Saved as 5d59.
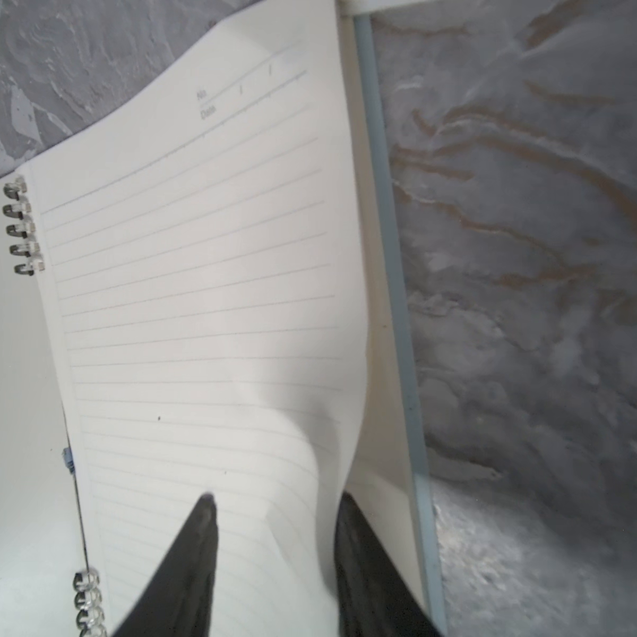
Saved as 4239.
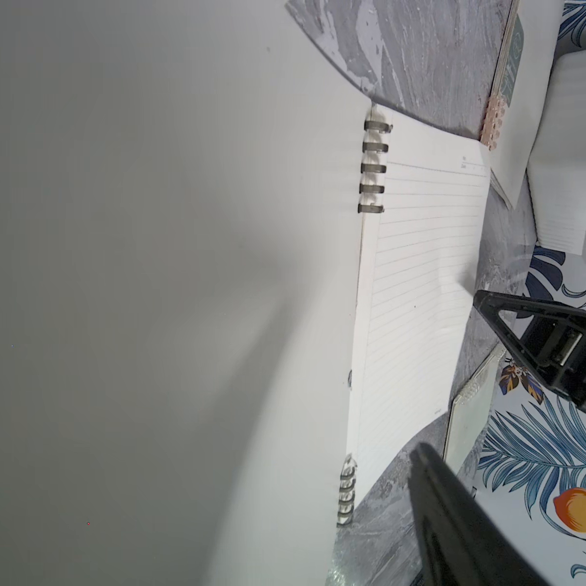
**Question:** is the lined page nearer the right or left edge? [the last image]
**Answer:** Right

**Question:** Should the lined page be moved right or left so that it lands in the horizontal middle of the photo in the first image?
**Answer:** Right

